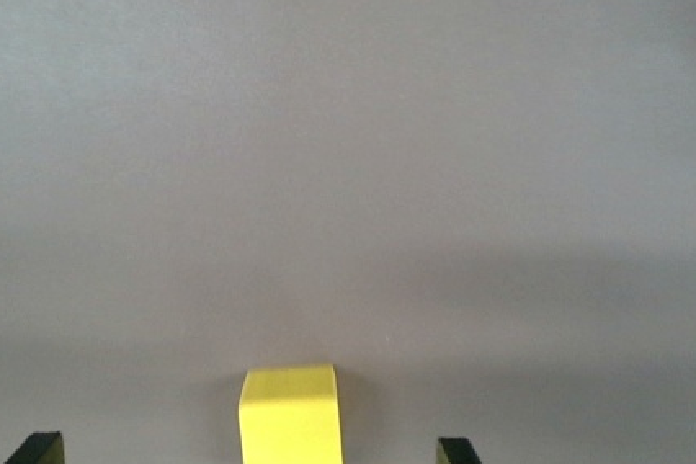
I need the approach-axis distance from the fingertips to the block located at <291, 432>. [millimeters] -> 134 millimeters
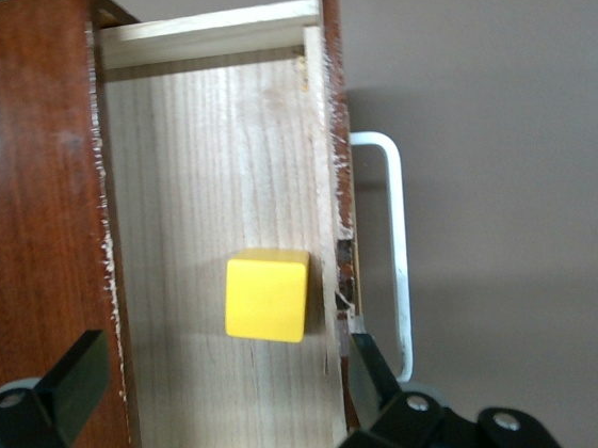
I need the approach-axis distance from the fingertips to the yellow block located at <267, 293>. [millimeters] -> 90 millimeters
